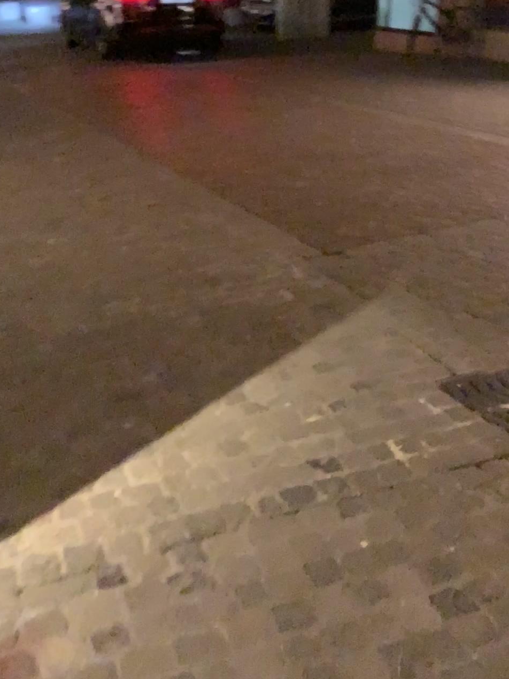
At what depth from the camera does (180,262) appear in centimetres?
431

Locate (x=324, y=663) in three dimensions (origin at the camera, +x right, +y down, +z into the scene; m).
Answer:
(0.15, 0.67, 1.80)

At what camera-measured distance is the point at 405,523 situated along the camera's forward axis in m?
2.24

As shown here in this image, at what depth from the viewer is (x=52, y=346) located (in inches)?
133

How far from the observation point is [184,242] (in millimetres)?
4613

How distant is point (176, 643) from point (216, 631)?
0.29 ft

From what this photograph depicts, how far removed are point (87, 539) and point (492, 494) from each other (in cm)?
108

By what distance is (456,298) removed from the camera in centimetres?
372

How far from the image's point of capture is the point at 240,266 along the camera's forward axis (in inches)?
167

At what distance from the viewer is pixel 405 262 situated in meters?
4.18

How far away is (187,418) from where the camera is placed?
281 cm

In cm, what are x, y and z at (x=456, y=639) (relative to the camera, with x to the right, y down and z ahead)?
(43, 64, 184)

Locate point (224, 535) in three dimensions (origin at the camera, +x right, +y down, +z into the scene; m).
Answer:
(-0.08, 0.50, 2.22)

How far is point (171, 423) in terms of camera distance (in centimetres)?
279
